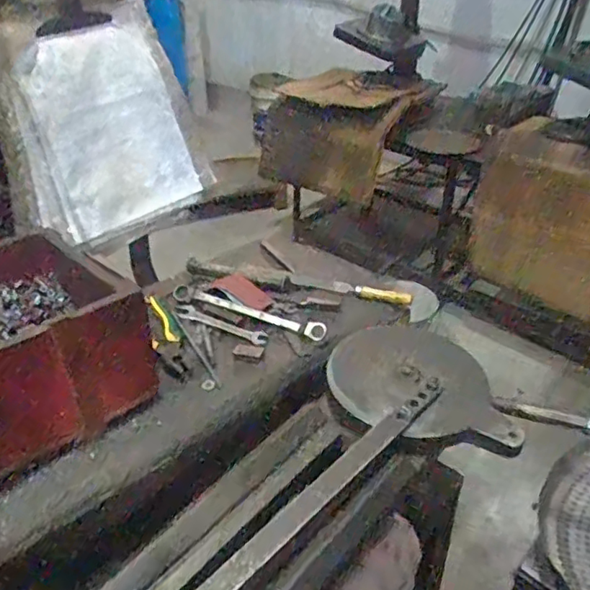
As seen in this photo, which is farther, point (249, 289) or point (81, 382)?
point (249, 289)

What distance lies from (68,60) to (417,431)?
2.433 ft

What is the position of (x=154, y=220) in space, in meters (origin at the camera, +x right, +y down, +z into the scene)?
(-0.234, -0.124, 0.959)

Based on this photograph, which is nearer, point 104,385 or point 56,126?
point 104,385

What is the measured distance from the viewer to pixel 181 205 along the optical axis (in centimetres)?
97.8

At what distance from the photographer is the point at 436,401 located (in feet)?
2.176

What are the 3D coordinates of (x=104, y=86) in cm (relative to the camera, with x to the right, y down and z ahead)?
(-30.4, -33.3, 92.3)

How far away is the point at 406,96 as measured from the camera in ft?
2.810

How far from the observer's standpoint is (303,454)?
25.43 inches

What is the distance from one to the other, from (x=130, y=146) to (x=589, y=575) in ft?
2.892

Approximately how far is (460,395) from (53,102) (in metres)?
0.727

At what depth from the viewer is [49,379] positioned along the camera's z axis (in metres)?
0.692

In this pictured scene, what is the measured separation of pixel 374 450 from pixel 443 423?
0.089 metres

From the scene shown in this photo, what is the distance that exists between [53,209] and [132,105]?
0.754 ft

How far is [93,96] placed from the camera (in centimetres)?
91.6

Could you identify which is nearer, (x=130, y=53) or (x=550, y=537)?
(x=550, y=537)

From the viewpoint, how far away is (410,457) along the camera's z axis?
24.90 inches

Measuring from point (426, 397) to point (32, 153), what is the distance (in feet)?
2.111

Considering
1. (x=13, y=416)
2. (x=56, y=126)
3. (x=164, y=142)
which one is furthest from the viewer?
(x=164, y=142)

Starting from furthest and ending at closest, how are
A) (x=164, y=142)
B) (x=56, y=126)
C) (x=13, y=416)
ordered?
(x=164, y=142) → (x=56, y=126) → (x=13, y=416)

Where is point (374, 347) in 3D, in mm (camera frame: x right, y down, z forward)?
(101, 68, 742)

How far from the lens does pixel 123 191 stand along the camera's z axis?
36.75 inches

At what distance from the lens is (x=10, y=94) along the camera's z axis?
793 millimetres
